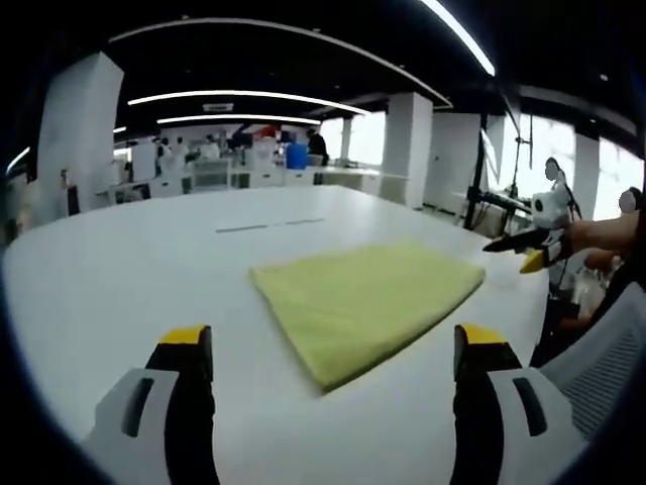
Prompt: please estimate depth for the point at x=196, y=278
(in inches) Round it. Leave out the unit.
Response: 11

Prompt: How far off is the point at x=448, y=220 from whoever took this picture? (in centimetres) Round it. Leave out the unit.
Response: 401

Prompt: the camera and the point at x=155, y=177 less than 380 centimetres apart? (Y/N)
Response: Y

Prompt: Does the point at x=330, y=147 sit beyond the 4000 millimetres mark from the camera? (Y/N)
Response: Y

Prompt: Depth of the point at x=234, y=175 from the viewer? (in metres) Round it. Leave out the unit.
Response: 2.20

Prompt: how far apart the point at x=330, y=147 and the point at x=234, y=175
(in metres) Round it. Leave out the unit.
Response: 4.62

